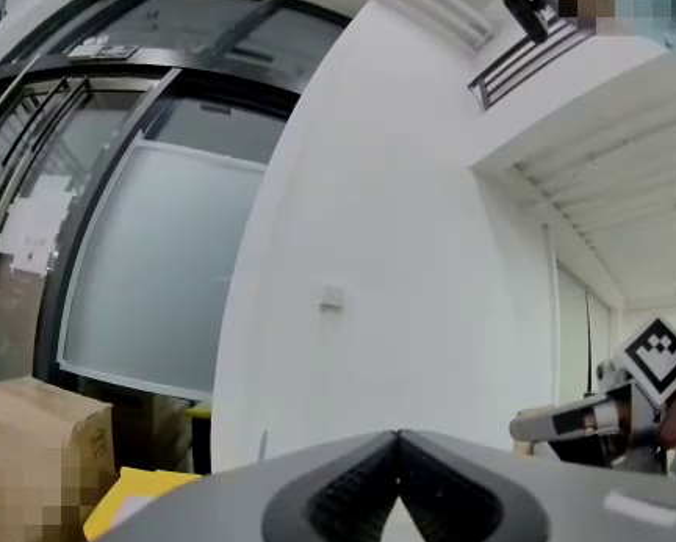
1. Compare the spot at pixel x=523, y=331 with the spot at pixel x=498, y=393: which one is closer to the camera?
The spot at pixel x=498, y=393 is closest.
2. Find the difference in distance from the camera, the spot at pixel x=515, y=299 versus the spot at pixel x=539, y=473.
Roughly 1289 millimeters farther from the camera.
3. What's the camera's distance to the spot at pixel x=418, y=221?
Its depth is about 1177 millimeters.
